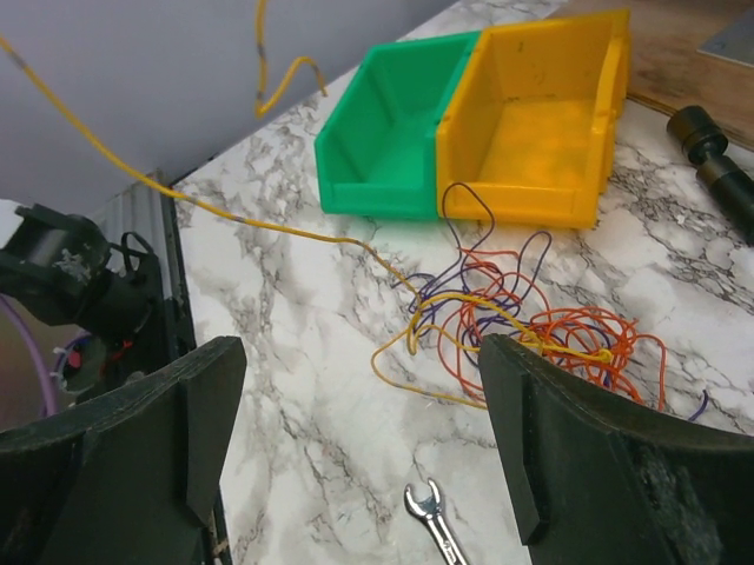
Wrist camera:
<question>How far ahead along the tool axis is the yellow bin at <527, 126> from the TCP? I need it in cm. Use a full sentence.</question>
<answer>The gripper's remaining advance to be level with the yellow bin at <527, 126> is 31.5 cm.</answer>
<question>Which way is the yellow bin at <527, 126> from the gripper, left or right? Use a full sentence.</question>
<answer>Relative to my fingers, the yellow bin at <527, 126> is on my right.</answer>
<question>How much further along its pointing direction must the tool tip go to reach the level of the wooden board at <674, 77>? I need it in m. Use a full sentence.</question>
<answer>Only counting the approach direction, the wooden board at <674, 77> is forward of the fingertip plane by 0.303 m.</answer>
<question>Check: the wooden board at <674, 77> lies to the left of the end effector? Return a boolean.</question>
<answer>False</answer>
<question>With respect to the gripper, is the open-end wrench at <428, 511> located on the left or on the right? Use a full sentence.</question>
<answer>To line up with the open-end wrench at <428, 511>, the gripper must shift right.</answer>
